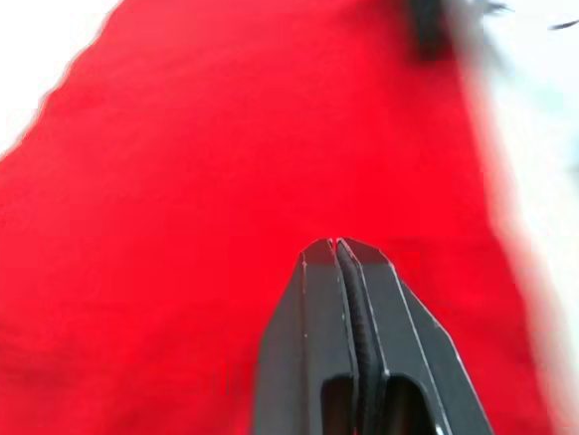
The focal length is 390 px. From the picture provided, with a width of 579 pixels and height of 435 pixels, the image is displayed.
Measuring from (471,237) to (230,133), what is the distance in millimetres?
124

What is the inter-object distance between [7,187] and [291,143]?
0.145m

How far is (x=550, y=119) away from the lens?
18.1 cm

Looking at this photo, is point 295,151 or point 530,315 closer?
point 530,315

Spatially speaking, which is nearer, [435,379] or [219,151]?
[435,379]

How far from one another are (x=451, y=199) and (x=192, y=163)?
0.396 ft

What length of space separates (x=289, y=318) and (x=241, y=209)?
112 millimetres

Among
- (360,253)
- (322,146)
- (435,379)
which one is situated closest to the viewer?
(435,379)

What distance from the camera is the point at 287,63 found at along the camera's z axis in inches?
8.84

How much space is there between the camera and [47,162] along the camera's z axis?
20.5cm

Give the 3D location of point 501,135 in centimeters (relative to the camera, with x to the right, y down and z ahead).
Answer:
(9.7, -3.7, 17.8)

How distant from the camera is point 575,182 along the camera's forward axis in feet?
0.533

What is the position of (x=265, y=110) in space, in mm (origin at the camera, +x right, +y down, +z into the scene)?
(-13, -56, 208)

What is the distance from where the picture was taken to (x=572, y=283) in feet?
0.450

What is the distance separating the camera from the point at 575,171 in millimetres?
166

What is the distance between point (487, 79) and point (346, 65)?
7.3cm

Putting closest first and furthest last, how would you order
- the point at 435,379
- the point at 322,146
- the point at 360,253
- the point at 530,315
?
the point at 435,379 → the point at 360,253 → the point at 530,315 → the point at 322,146

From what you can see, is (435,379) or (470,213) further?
(470,213)

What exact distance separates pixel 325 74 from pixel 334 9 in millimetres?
53

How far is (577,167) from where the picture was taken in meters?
0.167

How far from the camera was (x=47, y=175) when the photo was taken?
0.200 metres

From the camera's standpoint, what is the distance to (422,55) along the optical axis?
21.1 centimetres

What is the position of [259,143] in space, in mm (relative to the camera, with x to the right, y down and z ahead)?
(-15, -37, 196)
